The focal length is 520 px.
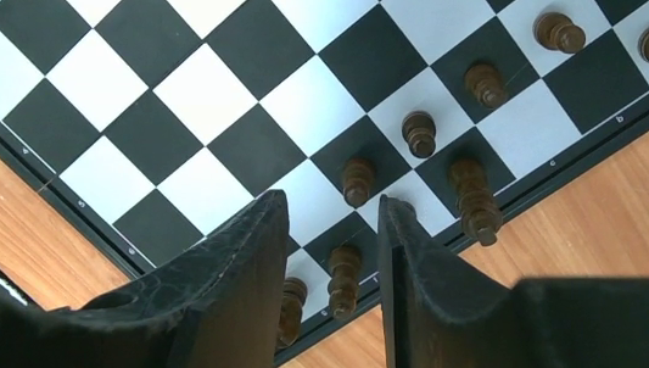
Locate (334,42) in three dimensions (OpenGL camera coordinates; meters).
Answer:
(0.005, 0.063, -0.226)

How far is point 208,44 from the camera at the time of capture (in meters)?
0.233

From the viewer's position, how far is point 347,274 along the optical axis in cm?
25.5

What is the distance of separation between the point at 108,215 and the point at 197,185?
2.05 inches

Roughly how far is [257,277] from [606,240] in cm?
23.8

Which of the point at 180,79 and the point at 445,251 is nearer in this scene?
the point at 445,251

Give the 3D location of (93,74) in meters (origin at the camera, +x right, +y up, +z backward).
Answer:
(-0.107, 0.051, -0.245)

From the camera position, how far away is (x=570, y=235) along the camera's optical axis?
0.913ft

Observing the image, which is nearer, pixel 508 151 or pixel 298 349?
pixel 508 151

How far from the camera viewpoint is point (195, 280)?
0.087 m

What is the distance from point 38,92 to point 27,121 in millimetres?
17

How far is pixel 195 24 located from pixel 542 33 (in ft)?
0.492

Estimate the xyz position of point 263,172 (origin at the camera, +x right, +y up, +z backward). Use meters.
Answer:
(-0.029, 0.006, -0.257)

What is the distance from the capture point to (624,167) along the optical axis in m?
0.259

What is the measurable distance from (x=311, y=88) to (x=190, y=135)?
64mm

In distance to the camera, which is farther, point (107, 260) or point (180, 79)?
point (107, 260)

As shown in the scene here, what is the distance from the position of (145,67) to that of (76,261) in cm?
14.0

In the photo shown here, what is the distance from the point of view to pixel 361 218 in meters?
0.263

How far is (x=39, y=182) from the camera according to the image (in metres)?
0.271

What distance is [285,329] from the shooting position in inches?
9.97

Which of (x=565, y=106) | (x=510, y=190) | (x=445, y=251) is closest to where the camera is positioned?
(x=445, y=251)

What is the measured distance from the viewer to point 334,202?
26.0 cm

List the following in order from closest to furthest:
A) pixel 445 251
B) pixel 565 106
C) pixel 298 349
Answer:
pixel 445 251, pixel 565 106, pixel 298 349
